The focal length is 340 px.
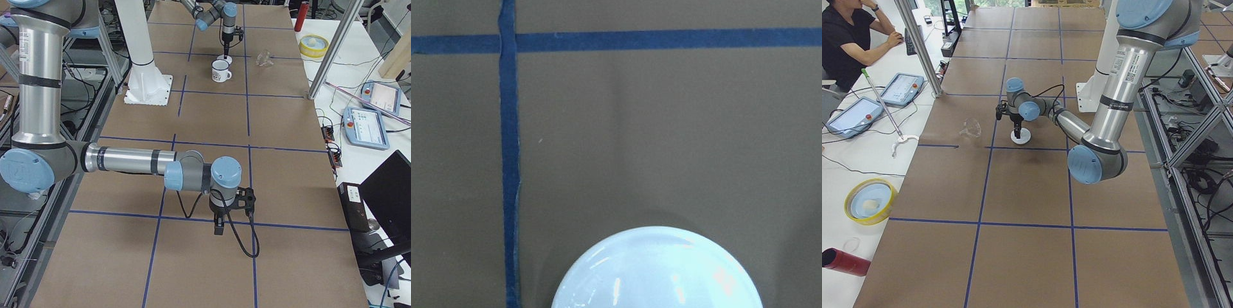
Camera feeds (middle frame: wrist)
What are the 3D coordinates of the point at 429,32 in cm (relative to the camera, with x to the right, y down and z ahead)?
(-9.9, -6.4, 18.1)

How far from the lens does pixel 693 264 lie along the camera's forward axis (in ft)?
0.573

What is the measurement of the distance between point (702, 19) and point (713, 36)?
0.035 feet

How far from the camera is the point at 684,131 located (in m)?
0.181

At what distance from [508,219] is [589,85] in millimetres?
84

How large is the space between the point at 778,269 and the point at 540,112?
0.153m

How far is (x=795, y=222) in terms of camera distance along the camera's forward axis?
0.598 ft

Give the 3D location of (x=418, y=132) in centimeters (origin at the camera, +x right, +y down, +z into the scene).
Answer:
(-10.6, -1.1, 18.3)

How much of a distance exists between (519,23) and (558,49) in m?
0.024

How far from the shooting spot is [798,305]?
184mm

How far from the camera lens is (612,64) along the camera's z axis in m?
0.180

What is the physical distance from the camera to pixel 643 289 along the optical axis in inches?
6.91

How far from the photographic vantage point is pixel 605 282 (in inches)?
6.92

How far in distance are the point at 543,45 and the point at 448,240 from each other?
4.59 inches

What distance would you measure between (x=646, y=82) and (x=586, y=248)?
9.4 cm

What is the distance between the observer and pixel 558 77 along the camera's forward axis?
0.181m

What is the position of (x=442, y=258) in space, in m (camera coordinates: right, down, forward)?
(-0.095, 0.057, 0.185)

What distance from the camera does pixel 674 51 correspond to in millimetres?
180
